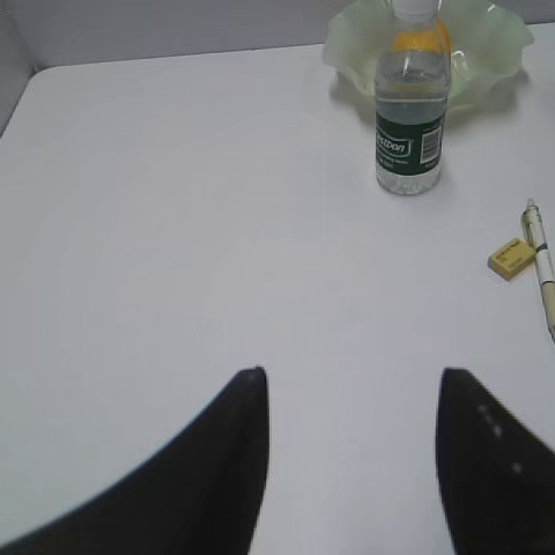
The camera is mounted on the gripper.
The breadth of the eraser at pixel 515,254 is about 0.022 m.
